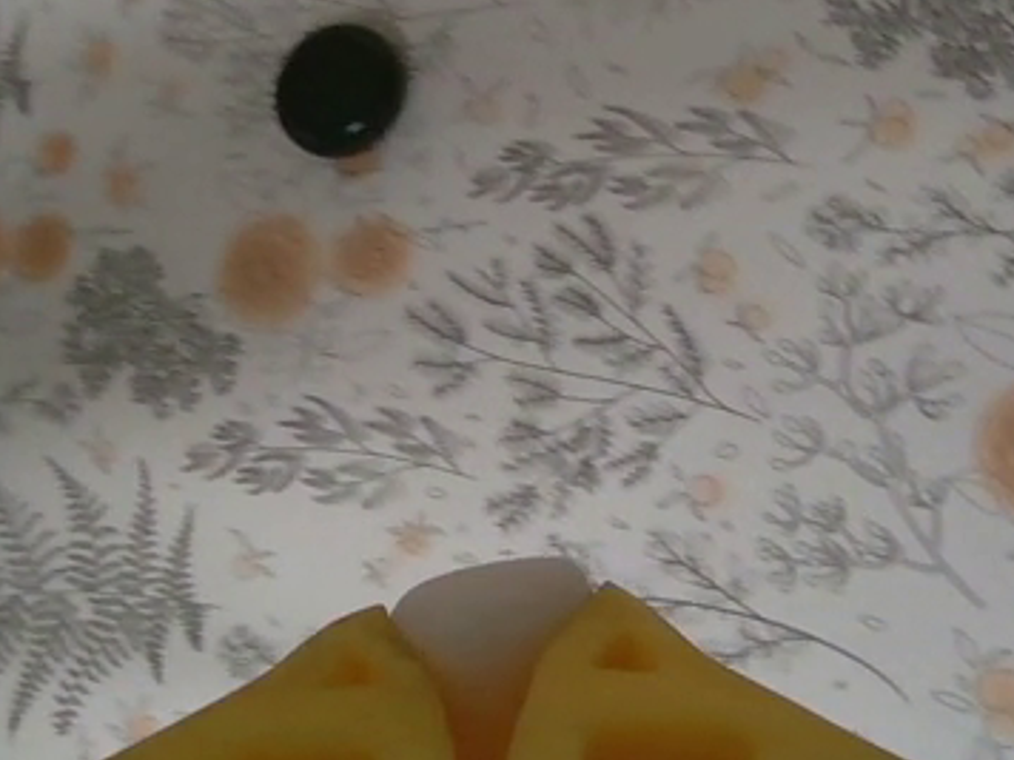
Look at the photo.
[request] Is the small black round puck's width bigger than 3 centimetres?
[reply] Yes
